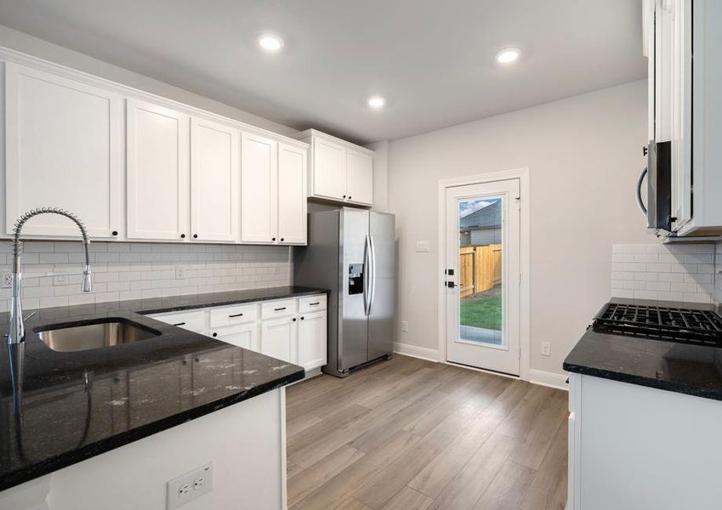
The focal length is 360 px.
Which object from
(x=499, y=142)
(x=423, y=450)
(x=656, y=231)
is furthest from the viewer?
(x=499, y=142)

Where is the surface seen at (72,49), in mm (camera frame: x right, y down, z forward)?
(-2035, -1450, 2557)

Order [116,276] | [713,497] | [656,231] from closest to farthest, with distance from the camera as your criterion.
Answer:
[713,497]
[656,231]
[116,276]

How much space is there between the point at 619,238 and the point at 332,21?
283 centimetres

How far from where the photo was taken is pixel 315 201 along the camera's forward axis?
4.26 meters

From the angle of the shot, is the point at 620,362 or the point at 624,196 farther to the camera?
the point at 624,196

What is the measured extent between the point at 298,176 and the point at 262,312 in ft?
4.85

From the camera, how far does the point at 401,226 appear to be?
450 cm

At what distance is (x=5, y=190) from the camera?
6.82ft

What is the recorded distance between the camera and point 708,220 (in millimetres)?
838

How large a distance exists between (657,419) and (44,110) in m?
3.38

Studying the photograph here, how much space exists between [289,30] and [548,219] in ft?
9.01

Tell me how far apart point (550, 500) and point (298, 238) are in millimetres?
2923

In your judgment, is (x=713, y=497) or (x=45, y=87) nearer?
(x=713, y=497)

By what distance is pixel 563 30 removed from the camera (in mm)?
2320

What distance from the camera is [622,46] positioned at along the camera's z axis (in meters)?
2.50

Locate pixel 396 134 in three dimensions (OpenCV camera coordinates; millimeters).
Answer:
(430, -1450, 4363)

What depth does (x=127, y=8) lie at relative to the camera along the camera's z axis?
6.90 feet

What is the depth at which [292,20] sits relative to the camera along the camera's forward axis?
7.29 ft

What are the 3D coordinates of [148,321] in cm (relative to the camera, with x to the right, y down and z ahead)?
(-118, 37, 202)

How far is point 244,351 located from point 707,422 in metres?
1.49

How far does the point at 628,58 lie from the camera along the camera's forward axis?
2664 mm

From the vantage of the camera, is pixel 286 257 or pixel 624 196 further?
pixel 286 257
